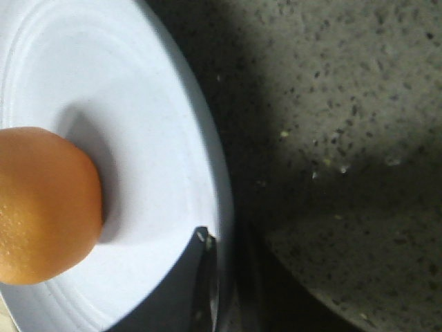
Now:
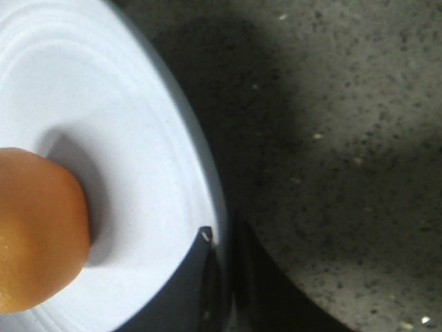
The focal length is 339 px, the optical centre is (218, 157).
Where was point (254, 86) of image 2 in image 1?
[218, 77]
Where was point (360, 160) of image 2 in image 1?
[329, 161]
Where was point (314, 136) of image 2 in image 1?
[281, 134]
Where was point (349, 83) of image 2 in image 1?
[318, 73]
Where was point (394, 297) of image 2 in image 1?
[364, 316]
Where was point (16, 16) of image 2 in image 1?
out of view
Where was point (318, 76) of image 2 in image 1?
[284, 65]
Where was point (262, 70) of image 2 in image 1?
[226, 58]
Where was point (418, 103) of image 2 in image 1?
[395, 95]
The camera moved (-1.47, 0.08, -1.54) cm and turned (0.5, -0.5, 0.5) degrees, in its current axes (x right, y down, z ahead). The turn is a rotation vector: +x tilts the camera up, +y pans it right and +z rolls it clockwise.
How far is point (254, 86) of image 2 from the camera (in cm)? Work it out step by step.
Match in image 1: (218, 77)
Lens distortion: small
Without the rotation = (218, 77) rotated by (-0.5, 0.5, -0.5) degrees = (220, 80)
Shift in x = 220 - 254 = -34 px
Pixels from centre = 220 - 218 = 2 px
Depth = (focal length * move right - pixels from centre * move ahead) / shift = (339 * (-1.47) - 2 * (-1.54)) / (-34) = (-498.33 - (-3.08)) / (-34) = -495.25 / (-34) = 14.6 cm
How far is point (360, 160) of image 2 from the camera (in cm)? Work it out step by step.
Match in image 1: (329, 161)
Lens distortion: small
Without the rotation = (329, 161) rotated by (-0.5, 0.5, -0.5) degrees = (332, 163)
Shift in x = 332 - 360 = -28 px
Pixels from centre = 332 - 218 = 114 px
Depth = (focal length * move right - pixels from centre * move ahead) / shift = (339 * (-1.47) - 114 * (-1.54)) / (-28) = (-498.33 - (-175.56)) / (-28) = -322.77 / (-28) = 11.5 cm
